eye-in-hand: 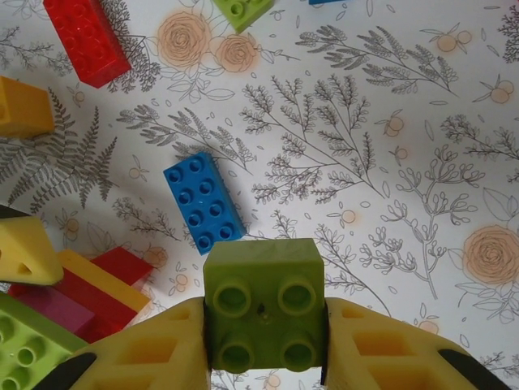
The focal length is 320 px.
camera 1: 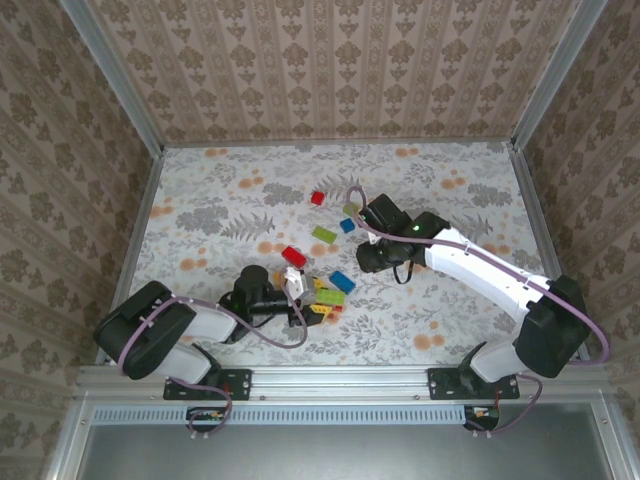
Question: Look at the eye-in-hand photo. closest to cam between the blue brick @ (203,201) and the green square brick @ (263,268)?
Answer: The nearer one is the green square brick.

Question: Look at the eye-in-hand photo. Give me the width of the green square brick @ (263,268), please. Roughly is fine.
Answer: My estimate is 0.03 m.

